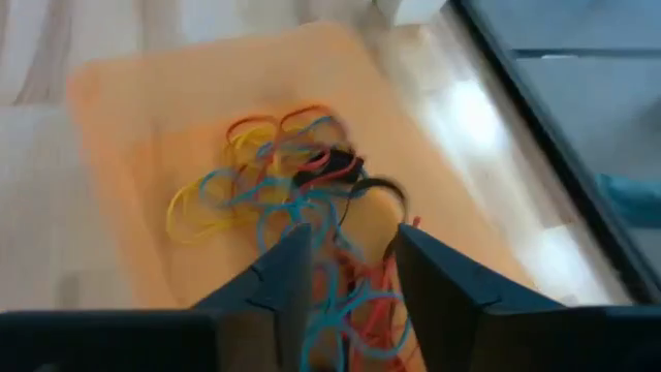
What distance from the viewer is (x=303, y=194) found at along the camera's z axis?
239 mm

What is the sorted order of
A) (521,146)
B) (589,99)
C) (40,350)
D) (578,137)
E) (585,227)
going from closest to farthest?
(40,350) → (585,227) → (521,146) → (578,137) → (589,99)

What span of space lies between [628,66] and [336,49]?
9.122 ft

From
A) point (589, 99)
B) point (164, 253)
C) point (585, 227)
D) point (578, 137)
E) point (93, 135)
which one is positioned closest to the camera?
point (164, 253)

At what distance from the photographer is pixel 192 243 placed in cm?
21.9

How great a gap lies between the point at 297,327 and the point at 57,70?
29.6 centimetres

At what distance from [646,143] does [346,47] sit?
2297 mm

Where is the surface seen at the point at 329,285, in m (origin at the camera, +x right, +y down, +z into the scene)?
(0.000, 0.062, 0.209)

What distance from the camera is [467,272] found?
0.244ft

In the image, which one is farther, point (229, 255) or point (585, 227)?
point (585, 227)

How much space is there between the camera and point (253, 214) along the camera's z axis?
0.766ft

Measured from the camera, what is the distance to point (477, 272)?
0.075 metres

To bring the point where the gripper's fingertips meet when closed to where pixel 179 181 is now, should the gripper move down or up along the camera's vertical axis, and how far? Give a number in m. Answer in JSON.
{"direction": "up", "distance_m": 0.021}

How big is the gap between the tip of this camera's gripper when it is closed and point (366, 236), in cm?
14.0

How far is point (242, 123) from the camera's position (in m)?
0.271

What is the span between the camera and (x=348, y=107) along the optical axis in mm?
305

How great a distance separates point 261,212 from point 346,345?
10.1 centimetres

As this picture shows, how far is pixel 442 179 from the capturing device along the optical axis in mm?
293

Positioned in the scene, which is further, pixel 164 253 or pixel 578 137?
pixel 578 137

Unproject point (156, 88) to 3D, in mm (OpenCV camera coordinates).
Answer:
(-112, -63, 217)

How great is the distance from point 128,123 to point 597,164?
2066 mm

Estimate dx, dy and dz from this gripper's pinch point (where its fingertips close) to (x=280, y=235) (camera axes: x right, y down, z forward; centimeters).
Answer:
(-4.5, 1.6, 12.4)

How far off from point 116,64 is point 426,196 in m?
0.234

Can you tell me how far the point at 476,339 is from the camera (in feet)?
0.206

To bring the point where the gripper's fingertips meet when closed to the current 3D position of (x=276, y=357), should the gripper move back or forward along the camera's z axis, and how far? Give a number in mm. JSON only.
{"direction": "back", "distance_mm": 51}

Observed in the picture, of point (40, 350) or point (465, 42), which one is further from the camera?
point (465, 42)

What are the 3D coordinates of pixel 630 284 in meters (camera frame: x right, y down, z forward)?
(0.250, 0.083, 0.278)
